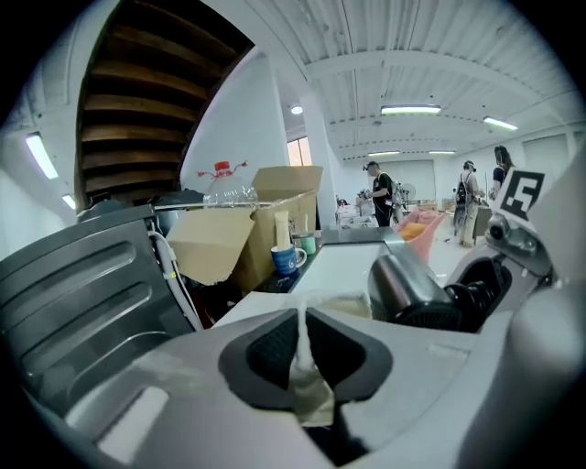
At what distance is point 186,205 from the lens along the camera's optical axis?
596mm

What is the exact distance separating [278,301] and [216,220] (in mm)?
326

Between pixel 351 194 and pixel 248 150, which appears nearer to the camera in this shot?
pixel 248 150

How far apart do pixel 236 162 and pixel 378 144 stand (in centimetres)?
410.2

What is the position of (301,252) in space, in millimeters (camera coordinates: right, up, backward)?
(15, -46, -444)

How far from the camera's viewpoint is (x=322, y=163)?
1648 millimetres

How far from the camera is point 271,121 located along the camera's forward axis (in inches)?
37.46

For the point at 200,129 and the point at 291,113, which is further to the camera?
the point at 291,113

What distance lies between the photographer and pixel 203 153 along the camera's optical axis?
1313 millimetres

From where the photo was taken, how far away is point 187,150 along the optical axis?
4.075 feet

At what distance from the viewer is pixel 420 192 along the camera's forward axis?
3.37m

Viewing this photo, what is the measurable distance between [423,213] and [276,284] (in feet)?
5.75

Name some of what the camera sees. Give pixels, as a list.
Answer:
- pale cloth bag (311, 389)

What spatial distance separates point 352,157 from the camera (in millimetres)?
3711

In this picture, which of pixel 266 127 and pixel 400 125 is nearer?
pixel 266 127

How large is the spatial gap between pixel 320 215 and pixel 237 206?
1469 mm

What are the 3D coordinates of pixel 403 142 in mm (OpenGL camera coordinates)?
(3065, 2774, -2915)

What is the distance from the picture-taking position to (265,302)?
11.71 inches
